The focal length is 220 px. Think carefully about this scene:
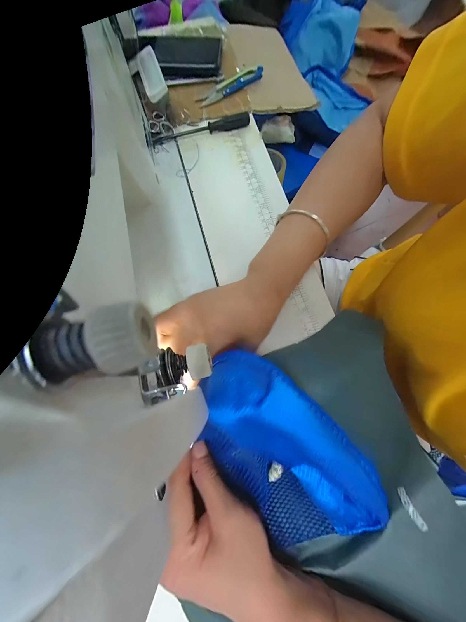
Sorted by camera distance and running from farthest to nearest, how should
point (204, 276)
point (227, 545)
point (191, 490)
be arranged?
point (204, 276), point (191, 490), point (227, 545)

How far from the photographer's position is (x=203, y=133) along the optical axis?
12.62 inches

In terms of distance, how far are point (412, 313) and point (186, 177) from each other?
1.036ft

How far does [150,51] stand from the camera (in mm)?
265

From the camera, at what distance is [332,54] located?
0.533 m

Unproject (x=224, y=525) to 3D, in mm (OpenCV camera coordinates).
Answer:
(-6, 150, 156)

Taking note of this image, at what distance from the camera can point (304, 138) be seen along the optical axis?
1.889 feet

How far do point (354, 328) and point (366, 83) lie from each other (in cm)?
82.5

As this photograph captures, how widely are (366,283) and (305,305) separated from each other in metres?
0.173

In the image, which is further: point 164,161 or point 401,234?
point 401,234

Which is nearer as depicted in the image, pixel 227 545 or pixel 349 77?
pixel 227 545

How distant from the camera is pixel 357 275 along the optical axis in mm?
404

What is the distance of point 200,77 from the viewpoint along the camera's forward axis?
1.101ft

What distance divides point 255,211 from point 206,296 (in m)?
0.162

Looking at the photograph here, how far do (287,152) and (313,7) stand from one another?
0.933 feet

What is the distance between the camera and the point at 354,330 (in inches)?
9.58

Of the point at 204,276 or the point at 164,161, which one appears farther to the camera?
the point at 164,161

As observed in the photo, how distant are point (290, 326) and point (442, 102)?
21.2 cm

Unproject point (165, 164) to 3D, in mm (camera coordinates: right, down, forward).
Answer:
(-96, -210, 317)

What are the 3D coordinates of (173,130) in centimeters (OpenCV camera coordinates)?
(-8.7, -26.5, 32.6)

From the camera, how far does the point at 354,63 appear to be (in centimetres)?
61.0

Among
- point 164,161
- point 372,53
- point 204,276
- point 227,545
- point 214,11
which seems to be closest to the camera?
point 227,545

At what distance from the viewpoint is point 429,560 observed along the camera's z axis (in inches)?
6.34
